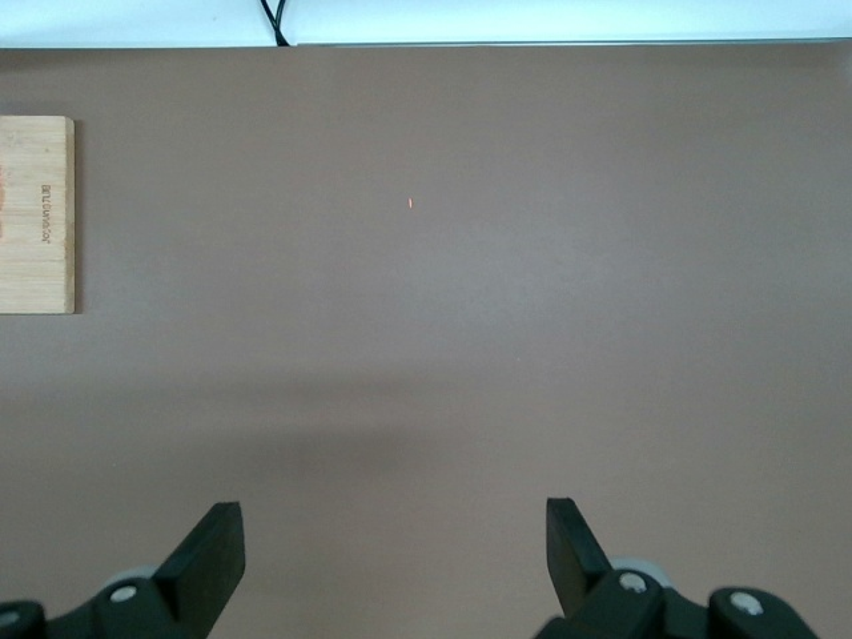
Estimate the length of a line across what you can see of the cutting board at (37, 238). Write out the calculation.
Physical size ≈ 23.7 cm
Opposite edges: (37, 116), (37, 313)
Size in pixels = 313 − 116 = 197 px
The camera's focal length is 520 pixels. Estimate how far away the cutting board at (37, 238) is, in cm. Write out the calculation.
Distance = focal length × physical size / size in pixels = 520 × 23.7 / 197 = 62.6 cm
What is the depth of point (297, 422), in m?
0.628
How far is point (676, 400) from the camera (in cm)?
62.5
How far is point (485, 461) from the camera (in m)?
0.627
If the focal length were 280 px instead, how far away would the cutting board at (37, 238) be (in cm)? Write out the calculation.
Distance = focal length × physical size / size in pixels = 280 × 23.7 / 197 = 33.7 cm
